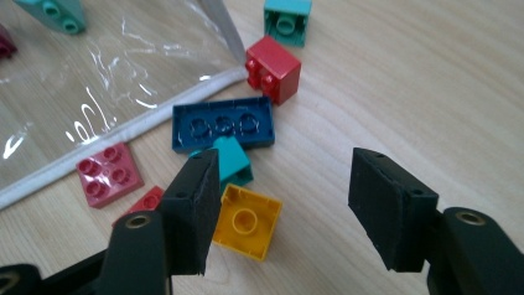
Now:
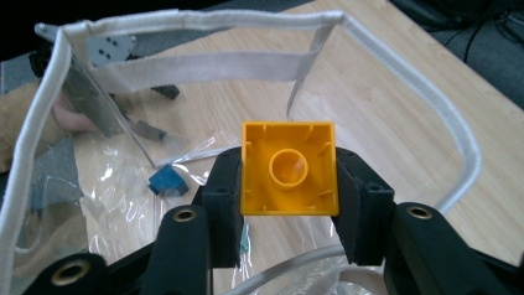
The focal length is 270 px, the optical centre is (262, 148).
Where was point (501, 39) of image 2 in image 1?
out of view
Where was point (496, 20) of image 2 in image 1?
out of view
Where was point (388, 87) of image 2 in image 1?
out of view
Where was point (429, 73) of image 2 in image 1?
out of view
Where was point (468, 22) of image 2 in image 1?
out of view
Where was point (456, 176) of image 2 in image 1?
out of view
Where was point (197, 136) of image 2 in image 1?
out of view
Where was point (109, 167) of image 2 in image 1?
out of view
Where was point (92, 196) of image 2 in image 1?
out of view
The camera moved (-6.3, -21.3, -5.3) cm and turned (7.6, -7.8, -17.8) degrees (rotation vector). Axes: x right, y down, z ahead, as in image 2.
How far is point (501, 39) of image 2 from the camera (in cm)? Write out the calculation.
Same point in image 1: out of view, so can't triangulate
Estimated depth ~ 138.1 cm
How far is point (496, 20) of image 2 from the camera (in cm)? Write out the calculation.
Same point in image 1: out of view, so can't triangulate
Estimated depth ~ 142.7 cm
